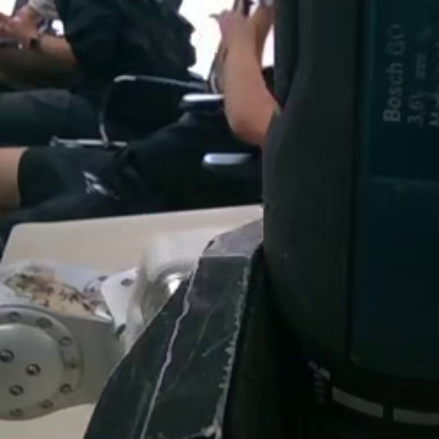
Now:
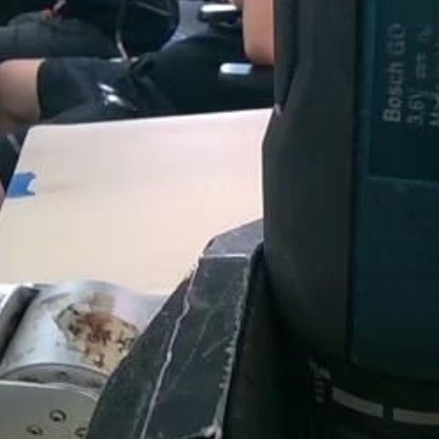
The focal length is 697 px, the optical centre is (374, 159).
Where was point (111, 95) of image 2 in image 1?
[94, 184]
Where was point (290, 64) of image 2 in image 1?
on the gripper
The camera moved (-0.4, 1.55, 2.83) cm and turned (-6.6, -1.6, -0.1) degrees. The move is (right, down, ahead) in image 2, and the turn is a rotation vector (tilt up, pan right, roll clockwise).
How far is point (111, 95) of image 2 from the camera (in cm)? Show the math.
In image 1: (94, 184)
Lens distortion: small
Without the rotation = (94, 184) rotated by (6.6, 1.6, 0.1) degrees = (116, 103)
Shift in y = 103 − 95 = 8 px, too small to triangulate
Depth ≈ 146.3 cm
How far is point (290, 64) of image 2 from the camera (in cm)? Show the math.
In image 1: it moves with the camera, so can't triangulate
Depth ≈ 6.5 cm
